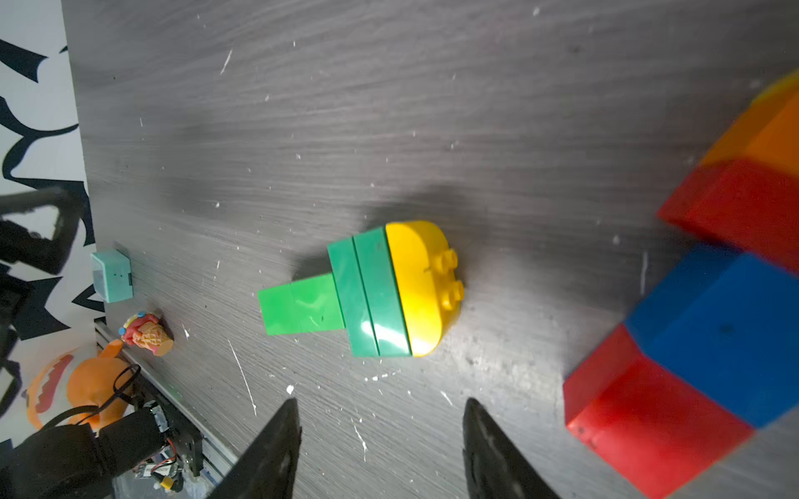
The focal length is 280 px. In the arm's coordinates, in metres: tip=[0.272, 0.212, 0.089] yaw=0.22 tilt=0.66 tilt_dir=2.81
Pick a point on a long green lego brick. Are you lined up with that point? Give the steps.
Long green lego brick: at (339, 250)
Where the gripper would land if it went straight down: (462, 333)
Gap right in the picture ~ -0.057 m
Gap up in the picture ~ 0.042 m
Picture right, in the arm's axes = (cos(yaw), sin(yaw)) = (cos(0.22), sin(0.22)) = (0.976, 0.218)
Picture up, in the arm's axes = (-sin(yaw), cos(yaw)) = (-0.218, 0.976)
Move = gap right * picture right + gap up * picture up = -0.057 * (0.976, 0.218) + 0.042 * (-0.218, 0.976) = (-0.065, 0.029) m
Goal = tip + move = (0.272, 0.212) + (-0.065, 0.029) = (0.207, 0.241) m
Distance to move = sqrt((-0.065)**2 + 0.029**2) = 0.071 m
Lined up (within 0.02 m)? 0.071 >= 0.02, so no
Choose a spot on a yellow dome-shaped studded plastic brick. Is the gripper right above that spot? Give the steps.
Yellow dome-shaped studded plastic brick: at (423, 255)
Where the gripper would land if it went straight down: (462, 333)
Gap right in the picture ~ -0.010 m
Gap up in the picture ~ 0.044 m
Picture right, in the arm's axes = (cos(yaw), sin(yaw)) = (cos(0.22), sin(0.22)) = (0.976, 0.218)
Picture up, in the arm's axes = (-sin(yaw), cos(yaw)) = (-0.218, 0.976)
Move = gap right * picture right + gap up * picture up = -0.010 * (0.976, 0.218) + 0.044 * (-0.218, 0.976) = (-0.019, 0.041) m
Goal = tip + move = (0.272, 0.212) + (-0.019, 0.041) = (0.253, 0.253) m
Distance to move = sqrt((-0.019)**2 + 0.041**2) = 0.045 m
Lined up (within 0.02 m)? 0.045 >= 0.02, so no
